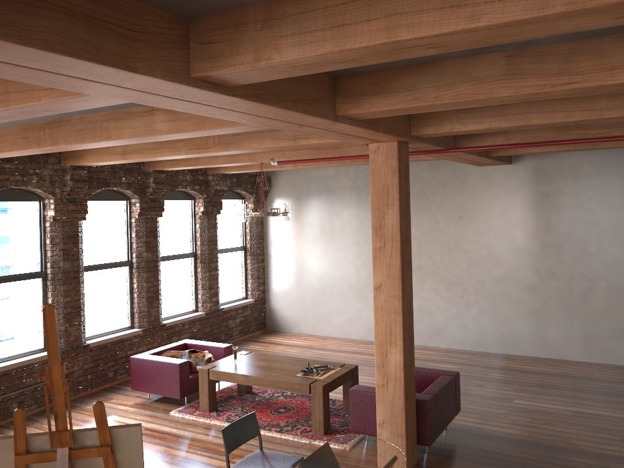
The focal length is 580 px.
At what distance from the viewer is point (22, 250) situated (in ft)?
24.5

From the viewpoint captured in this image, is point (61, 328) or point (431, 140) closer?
point (431, 140)

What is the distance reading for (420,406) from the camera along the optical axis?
5.68 metres

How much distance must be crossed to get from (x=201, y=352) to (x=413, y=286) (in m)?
4.12

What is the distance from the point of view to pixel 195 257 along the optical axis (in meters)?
10.2

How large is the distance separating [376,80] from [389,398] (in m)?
3.07

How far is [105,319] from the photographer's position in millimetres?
8587

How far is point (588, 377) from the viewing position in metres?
8.15

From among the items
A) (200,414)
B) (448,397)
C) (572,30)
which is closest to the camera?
(572,30)

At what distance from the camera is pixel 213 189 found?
1014cm

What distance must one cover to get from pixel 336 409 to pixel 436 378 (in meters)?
1.36

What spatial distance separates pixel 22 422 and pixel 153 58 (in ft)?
5.36

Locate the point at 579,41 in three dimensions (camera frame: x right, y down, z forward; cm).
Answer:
(149, -107, 315)

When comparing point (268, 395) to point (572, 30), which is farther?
point (268, 395)

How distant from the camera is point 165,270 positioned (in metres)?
9.64

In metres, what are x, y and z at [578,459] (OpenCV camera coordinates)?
(2.55, 2.16, 5.62)

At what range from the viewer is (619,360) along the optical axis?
28.4ft

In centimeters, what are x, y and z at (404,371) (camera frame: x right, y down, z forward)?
(86, 127, 539)

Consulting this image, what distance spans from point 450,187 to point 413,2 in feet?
26.0

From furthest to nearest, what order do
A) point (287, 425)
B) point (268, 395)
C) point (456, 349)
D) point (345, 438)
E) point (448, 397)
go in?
point (456, 349), point (268, 395), point (287, 425), point (448, 397), point (345, 438)

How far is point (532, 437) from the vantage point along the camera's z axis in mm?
6168

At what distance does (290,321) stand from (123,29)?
9583mm

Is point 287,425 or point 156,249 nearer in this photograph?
point 287,425
